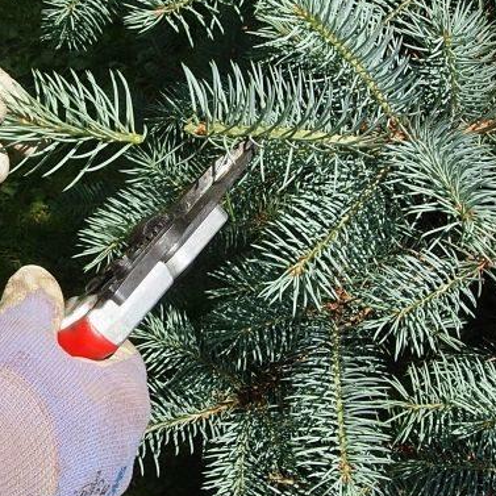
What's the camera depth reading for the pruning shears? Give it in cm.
53.1

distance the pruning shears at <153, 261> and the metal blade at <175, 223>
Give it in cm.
1.8

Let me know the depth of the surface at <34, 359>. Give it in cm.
55.1

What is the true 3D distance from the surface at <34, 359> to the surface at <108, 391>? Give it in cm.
3.4

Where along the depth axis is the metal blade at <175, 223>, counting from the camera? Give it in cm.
52.9

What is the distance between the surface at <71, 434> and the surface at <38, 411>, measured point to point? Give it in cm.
1.7

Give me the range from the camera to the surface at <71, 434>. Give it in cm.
54.3

